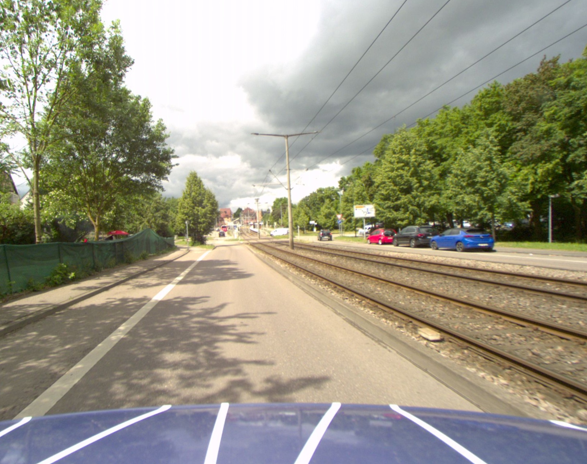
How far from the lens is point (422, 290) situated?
9.97 meters

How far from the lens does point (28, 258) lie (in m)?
8.10

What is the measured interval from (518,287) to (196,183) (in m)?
35.9

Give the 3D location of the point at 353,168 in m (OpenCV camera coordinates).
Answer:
(10.31, -11.84, 65.83)

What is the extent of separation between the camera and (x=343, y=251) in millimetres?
24984

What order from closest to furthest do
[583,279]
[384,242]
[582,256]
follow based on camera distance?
[583,279], [582,256], [384,242]

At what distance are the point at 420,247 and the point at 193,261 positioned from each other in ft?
57.7

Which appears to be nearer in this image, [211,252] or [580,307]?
[580,307]

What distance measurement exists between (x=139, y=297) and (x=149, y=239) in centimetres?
1437

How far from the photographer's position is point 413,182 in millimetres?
33737

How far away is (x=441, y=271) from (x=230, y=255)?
49.9 ft

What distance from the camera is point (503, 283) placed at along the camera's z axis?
11.0m

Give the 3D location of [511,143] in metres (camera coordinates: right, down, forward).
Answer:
(18.50, -7.70, 33.99)

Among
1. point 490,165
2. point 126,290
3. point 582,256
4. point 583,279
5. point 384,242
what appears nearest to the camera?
point 126,290

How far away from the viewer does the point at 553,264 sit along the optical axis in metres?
15.4

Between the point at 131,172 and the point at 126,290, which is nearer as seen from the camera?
the point at 126,290

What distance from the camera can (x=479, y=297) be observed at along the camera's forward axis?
895 cm

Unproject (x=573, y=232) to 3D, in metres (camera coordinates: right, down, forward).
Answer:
(23.95, 0.10, 35.12)

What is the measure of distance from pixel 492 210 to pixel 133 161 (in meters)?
23.7

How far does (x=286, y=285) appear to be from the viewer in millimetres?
10870

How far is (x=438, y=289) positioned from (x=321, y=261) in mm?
9434

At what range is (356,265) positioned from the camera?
16.3 m

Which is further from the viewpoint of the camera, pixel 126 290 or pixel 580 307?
pixel 126 290
